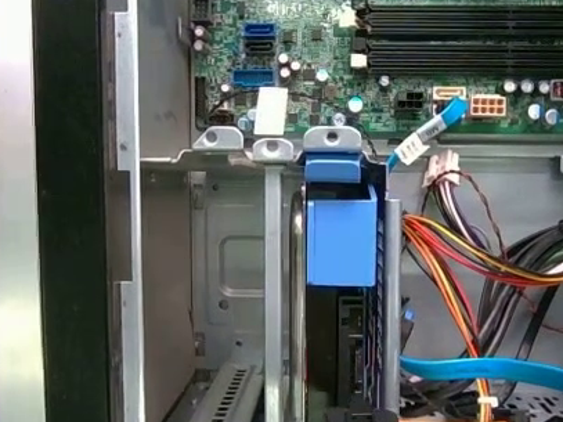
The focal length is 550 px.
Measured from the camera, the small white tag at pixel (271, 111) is 24.5 cm away.
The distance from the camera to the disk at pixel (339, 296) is 17.0 cm.
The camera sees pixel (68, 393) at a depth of 15.8 cm.
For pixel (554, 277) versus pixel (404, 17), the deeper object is pixel (404, 17).
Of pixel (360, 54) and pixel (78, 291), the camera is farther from pixel (360, 54).
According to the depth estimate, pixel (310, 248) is 16.6 cm from the camera.
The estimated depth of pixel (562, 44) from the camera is 28.4 cm.
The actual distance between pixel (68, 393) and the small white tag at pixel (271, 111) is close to 14.1 cm.
